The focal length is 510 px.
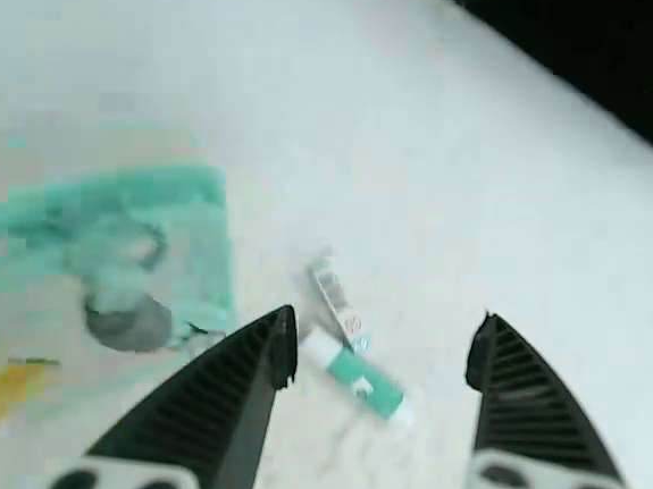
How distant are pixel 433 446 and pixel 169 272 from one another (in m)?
0.207

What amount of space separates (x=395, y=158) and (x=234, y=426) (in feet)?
1.085

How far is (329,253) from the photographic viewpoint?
36.4 centimetres

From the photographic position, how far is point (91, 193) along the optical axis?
34.7cm

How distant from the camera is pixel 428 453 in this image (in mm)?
334

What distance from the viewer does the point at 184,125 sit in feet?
1.234

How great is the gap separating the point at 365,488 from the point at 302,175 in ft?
0.708

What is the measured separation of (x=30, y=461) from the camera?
295mm

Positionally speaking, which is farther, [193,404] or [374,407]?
[374,407]

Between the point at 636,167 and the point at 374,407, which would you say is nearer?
the point at 374,407

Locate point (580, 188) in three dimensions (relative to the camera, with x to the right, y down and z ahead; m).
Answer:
(0.209, -0.046, 0.421)

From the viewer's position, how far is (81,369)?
12.32 inches

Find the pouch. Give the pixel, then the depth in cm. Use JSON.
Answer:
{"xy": [102, 226], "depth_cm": 34.2}

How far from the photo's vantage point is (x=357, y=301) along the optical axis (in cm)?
35.6

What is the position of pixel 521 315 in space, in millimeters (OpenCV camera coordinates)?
(143, 52, 376)

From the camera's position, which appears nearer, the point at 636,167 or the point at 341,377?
the point at 341,377

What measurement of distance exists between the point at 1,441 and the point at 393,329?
0.806ft

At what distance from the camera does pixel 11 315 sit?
31.5 centimetres
